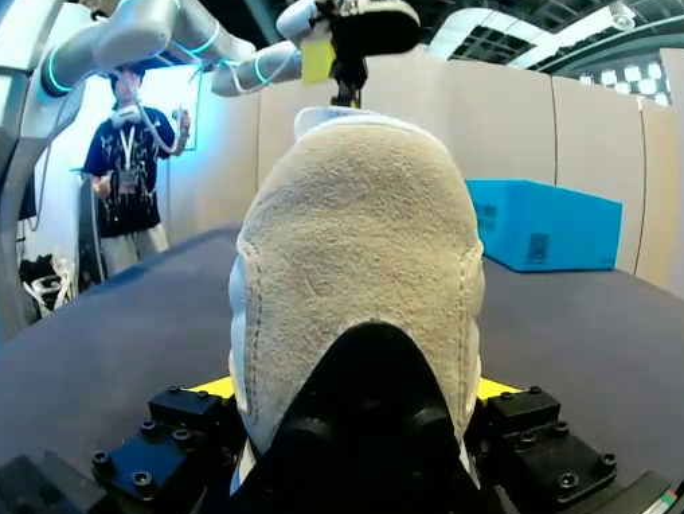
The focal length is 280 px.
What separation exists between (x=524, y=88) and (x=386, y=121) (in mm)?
2193

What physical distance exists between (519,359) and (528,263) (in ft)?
0.876

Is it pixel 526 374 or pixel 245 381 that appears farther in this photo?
pixel 526 374

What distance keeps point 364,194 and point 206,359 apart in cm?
16.7

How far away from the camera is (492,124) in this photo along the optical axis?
157.9 cm

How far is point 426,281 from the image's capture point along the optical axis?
0.226ft

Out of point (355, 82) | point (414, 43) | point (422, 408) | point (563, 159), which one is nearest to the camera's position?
point (422, 408)

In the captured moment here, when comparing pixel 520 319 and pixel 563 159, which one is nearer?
pixel 520 319

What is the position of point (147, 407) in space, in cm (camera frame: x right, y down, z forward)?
(-11.4, 8.4, 11.8)

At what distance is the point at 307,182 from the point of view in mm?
73

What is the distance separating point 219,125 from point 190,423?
2.113m

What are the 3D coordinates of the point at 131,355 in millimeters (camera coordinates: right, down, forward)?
(-163, 72, 163)

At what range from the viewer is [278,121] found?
5.793 ft

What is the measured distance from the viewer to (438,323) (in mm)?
67

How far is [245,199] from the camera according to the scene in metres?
1.954

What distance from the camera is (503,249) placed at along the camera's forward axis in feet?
1.339

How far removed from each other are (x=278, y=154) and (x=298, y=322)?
1966 millimetres

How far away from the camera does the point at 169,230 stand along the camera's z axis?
1749 mm

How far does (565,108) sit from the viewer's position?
1.354 metres

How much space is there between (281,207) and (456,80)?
2.085 m

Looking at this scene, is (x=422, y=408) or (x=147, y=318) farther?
(x=147, y=318)

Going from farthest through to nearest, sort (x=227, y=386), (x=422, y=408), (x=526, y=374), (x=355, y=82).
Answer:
(x=355, y=82) → (x=526, y=374) → (x=227, y=386) → (x=422, y=408)

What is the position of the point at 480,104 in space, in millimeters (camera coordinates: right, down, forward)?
(925, -1060, 1565)
